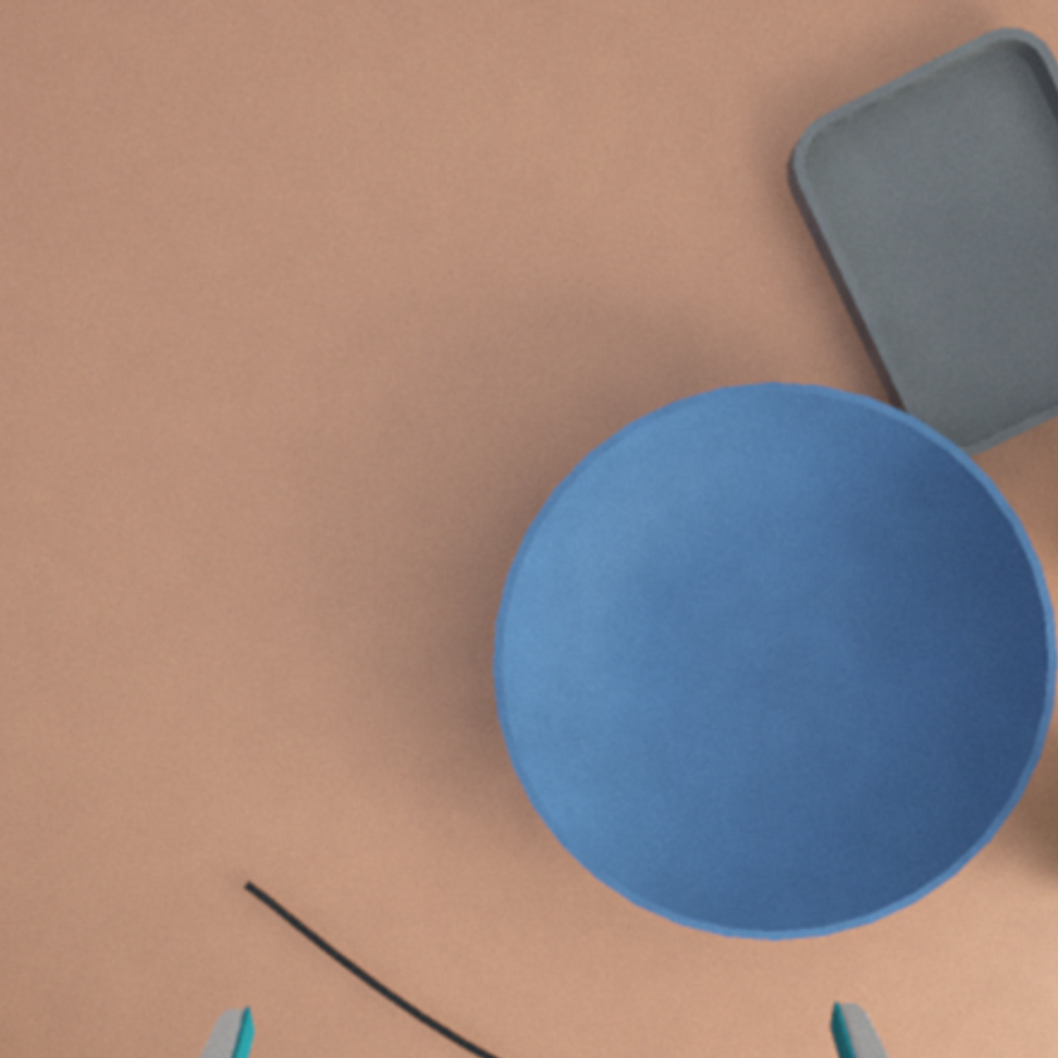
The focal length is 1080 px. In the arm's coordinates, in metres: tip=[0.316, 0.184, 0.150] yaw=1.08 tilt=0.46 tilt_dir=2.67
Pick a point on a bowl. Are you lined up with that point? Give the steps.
Bowl: at (774, 660)
Spot straight below the gripper: (542, 703)
Gap right in the picture ≈ 0.084 m
Gap up in the picture ≈ 0.012 m
Picture right, in the arm's axes = (cos(yaw), sin(yaw)) = (cos(1.08), sin(1.08)) = (0.471, 0.882)
Picture up, in the arm's axes = (-sin(yaw), cos(yaw)) = (-0.882, 0.471)
Move = gap right * picture right + gap up * picture up = 0.084 * (0.471, 0.882) + 0.012 * (-0.882, 0.471) = (0.029, 0.080) m
New position = tip + move = (0.316, 0.184) + (0.029, 0.080) = (0.345, 0.264) m
Length of the move = sqrt(0.029^2 + 0.080^2) = 0.085 m
Lined up (within 0.02 m)? 0.085 >= 0.02, so no
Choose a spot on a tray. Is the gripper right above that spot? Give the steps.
Tray: at (980, 242)
Spot straight below the gripper: (542, 703)
Gap right in the picture ≈ 0.157 m
Gap up in the picture ≈ 0.160 m
Picture right, in the arm's axes = (cos(yaw), sin(yaw)) = (cos(1.08), sin(1.08)) = (0.471, 0.882)
Picture up, in the arm's axes = (-sin(yaw), cos(yaw)) = (-0.882, 0.471)
Move = gap right * picture right + gap up * picture up = 0.157 * (0.471, 0.882) + 0.160 * (-0.882, 0.471) = (-0.067, 0.214) m
New position = tip + move = (0.316, 0.184) + (-0.067, 0.214) = (0.249, 0.398) m
Length of the move = sqrt((-0.067)^2 + 0.214^2) = 0.224 m
Lined up (within 0.02 m)? 0.224 >= 0.02, so no
